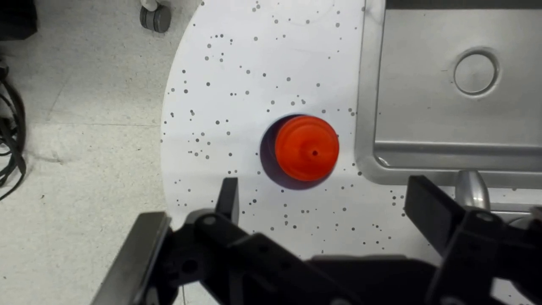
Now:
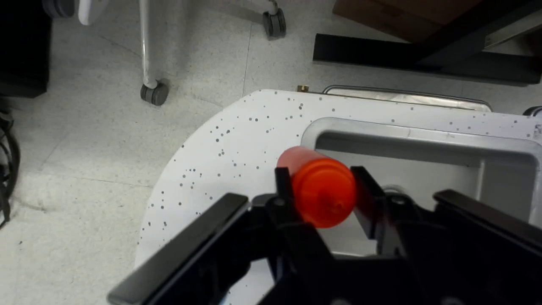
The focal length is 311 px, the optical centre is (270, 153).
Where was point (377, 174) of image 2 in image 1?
[456, 35]
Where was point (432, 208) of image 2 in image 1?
[527, 74]
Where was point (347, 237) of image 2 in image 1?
[417, 122]
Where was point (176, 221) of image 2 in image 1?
[208, 107]
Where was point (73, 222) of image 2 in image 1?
[92, 171]
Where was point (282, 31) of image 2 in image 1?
out of view
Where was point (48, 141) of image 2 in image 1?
[49, 87]
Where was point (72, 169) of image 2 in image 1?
[81, 115]
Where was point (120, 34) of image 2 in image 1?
out of view
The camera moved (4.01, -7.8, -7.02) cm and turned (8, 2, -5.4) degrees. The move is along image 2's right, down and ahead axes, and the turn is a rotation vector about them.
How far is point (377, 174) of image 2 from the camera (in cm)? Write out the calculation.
Match in image 1: (456, 35)
Lens distortion: small
With the camera's turn undone = (456, 35) rotated by (-8, -2, 5.4) degrees = (443, 100)
Parallax in y = 100 - 174 = -74 px
Pixels from centre = 100 - 153 = -53 px
Depth = (focal length * move down - pixels from centre * move ahead) / parallax = (311 * (-7.8) - (-53) * (-7.02)) / (-74) = (-2425.8 - 372.06) / (-74) = -2797.86 / (-74) = 37.8 cm
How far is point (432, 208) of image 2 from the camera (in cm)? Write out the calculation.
Match in image 1: (527, 74)
Lens distortion: small
With the camera's turn undone = (527, 74) rotated by (-8, -2, 5.4) degrees = (508, 143)
Parallax in x = 508 - 432 = 76 px
Pixels from centre = 508 - 270 = 238 px
Depth = (focal length * move right - pixels from centre * move ahead) / parallax = (311 * 4.01 - 238 * (-7.02)) / 76 = (1247.11 - (-1670.76)) / 76 = 2917.87 / 76 = 38.4 cm
